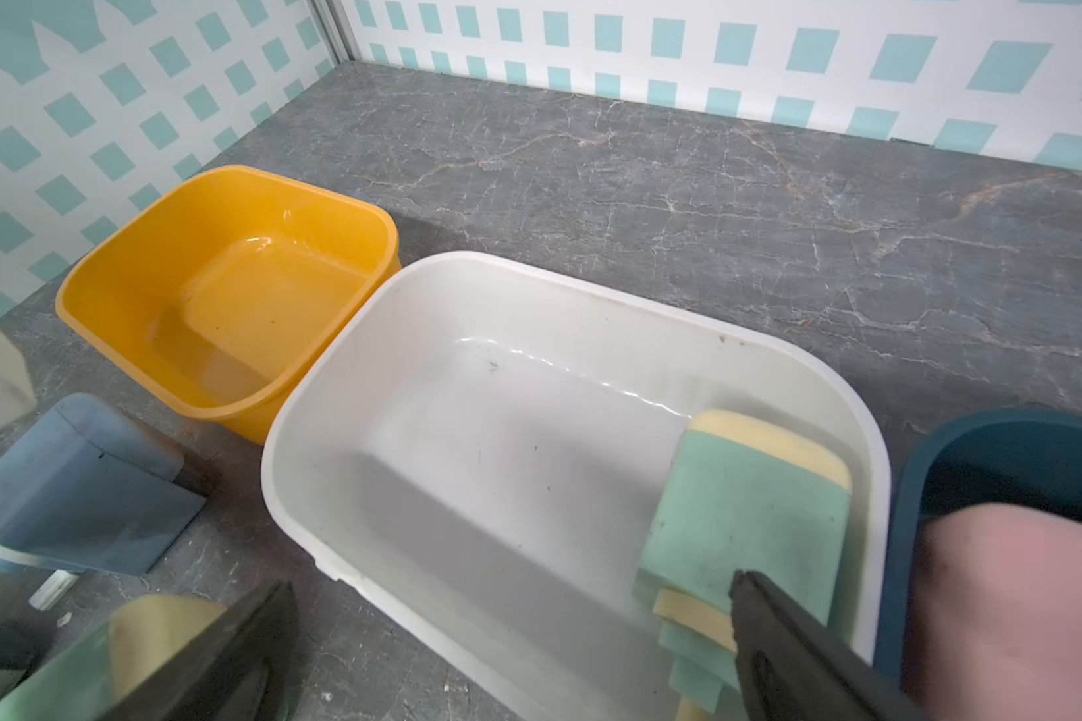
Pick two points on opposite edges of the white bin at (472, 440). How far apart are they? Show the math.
True size ~ 16.7 cm
Opposite edges: (470, 676), (729, 325)
Size in pixels = sqrt((729 - 470)**2 + (676 - 325)**2) = 436 px
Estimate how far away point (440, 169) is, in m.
0.426
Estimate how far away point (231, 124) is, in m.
0.578
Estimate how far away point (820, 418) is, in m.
0.182
